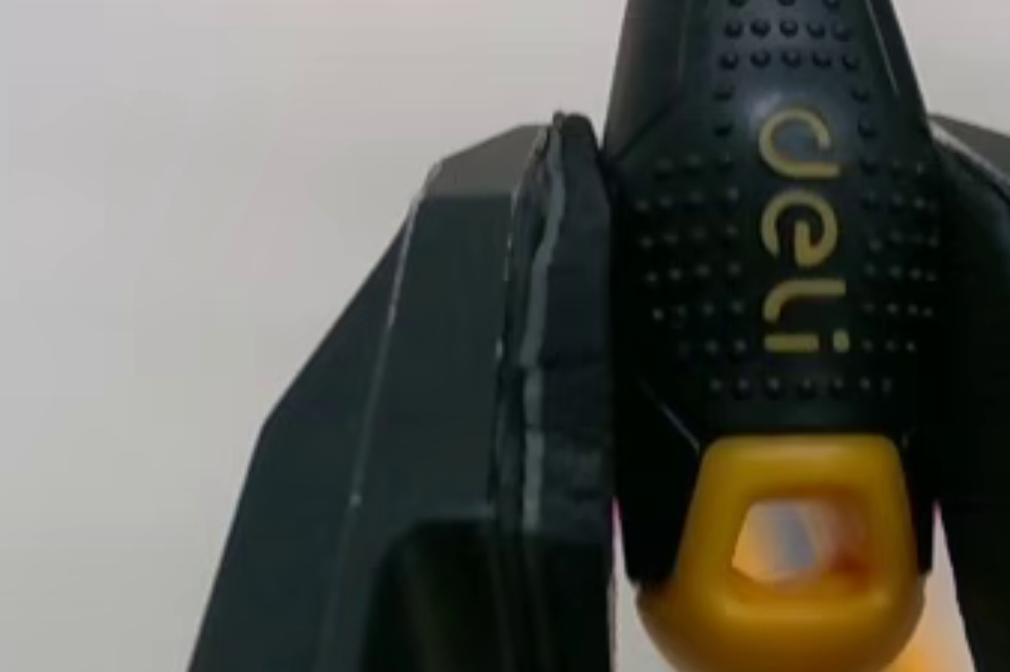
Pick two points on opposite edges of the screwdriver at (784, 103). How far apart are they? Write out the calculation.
Actual span ~ 2.2 cm
Edge pixels: (612, 109), (920, 99)
Span in the image = sqrt((920 - 612)**2 + (109 - 99)**2) = 308 px
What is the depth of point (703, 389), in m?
0.076
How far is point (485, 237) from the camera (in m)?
0.068
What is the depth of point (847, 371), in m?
0.075
